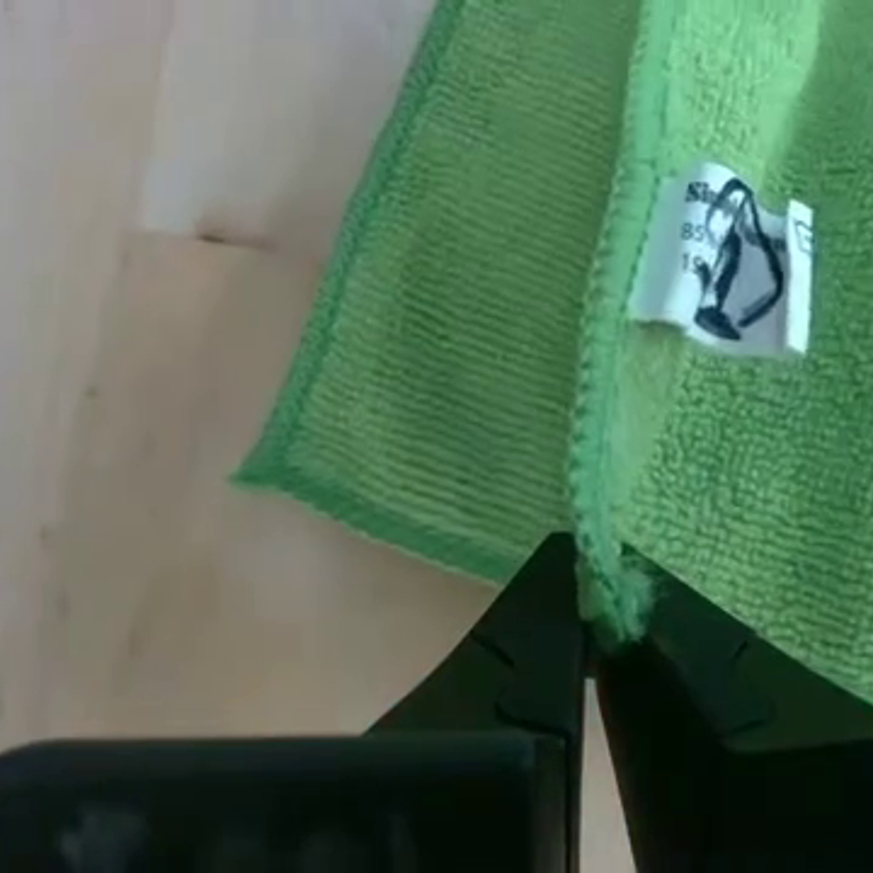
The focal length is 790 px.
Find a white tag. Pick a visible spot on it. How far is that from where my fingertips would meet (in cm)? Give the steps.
Where the fingertips would meet: pixel (607, 572), depth ≈ 10.9 cm
White tag: pixel (723, 275), depth ≈ 11.9 cm
Forward = object depth − fingertip depth = 11.9 − 10.9 = 1.0 cm
Right of the fingertips ≈ 1.9 cm
Down from the fingertips ≈ -4.3 cm
Total distance = √(forward² + right² + down²) = √(1.0² + 1.9² + (-4.3)²) = 4.8 cm
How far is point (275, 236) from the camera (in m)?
0.131
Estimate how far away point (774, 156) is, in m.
0.125
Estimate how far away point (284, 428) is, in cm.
12.4
